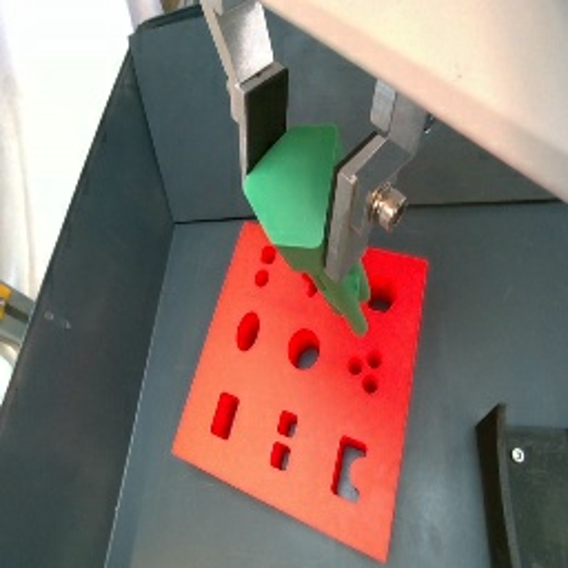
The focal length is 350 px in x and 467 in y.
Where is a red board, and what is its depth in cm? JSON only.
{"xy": [356, 402], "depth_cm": 34.8}
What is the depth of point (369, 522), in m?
0.310
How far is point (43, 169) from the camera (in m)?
0.499
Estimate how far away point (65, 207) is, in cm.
51.5
